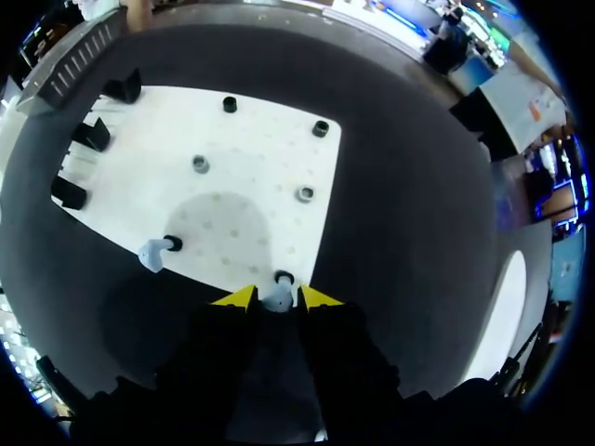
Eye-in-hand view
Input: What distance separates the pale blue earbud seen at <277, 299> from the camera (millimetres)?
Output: 97 millimeters.
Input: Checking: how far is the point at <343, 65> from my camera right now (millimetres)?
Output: 184 millimeters.
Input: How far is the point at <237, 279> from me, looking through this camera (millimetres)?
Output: 124 millimeters.
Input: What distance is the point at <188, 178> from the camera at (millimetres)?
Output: 131 millimeters.
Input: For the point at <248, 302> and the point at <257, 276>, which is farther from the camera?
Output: The point at <257, 276>.
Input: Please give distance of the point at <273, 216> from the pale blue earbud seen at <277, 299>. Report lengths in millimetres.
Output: 58 millimeters.
